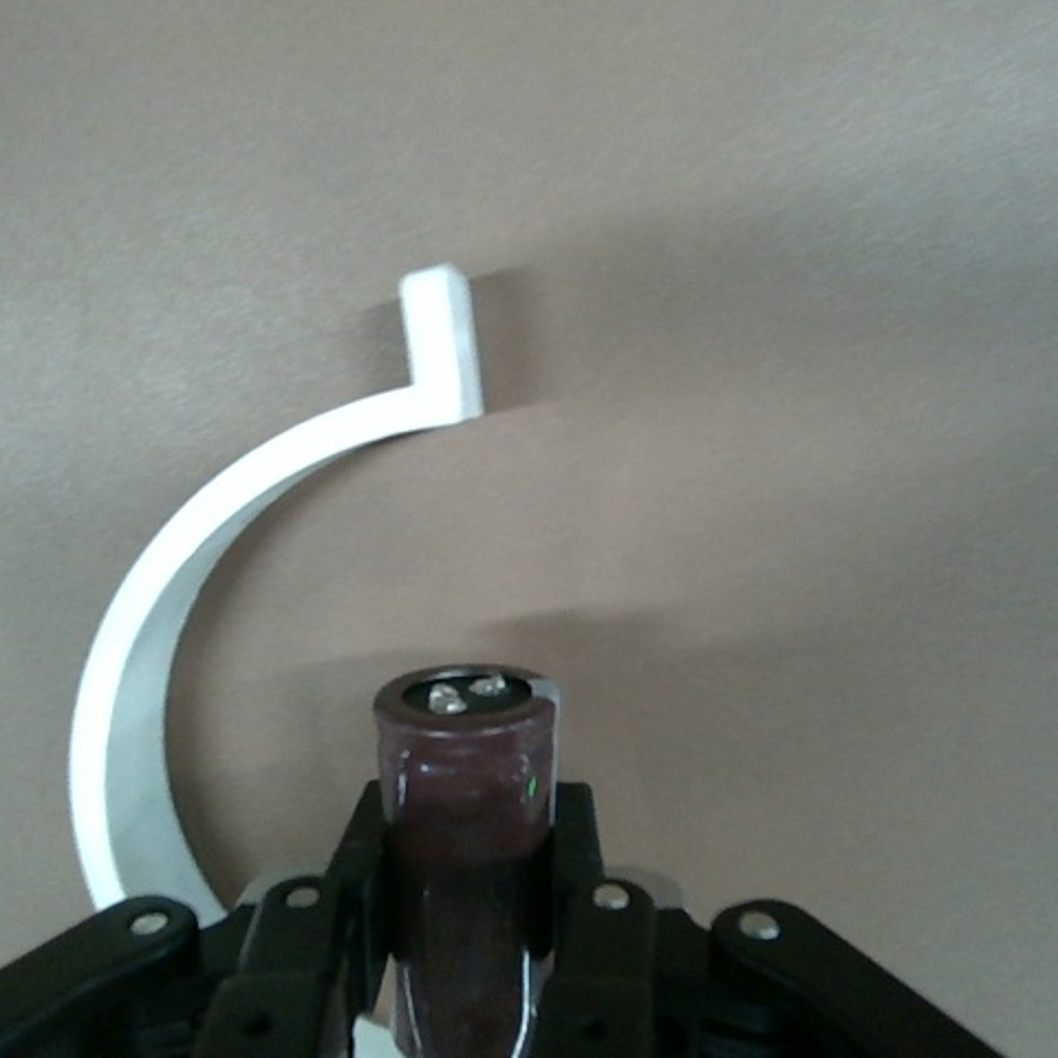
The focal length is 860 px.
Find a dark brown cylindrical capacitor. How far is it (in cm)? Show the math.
Pixel: (463, 860)
Endpoints: (391, 861), (549, 861)
Apparent span = 549 - 391 = 158 px
Real span ~ 2.5 cm
Distance from the camera = focal length * real span / apparent span = 860 * 2.5 / 158 = 13.6 cm
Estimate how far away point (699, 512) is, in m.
0.167
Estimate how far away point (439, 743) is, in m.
0.125
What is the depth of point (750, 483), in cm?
16.6
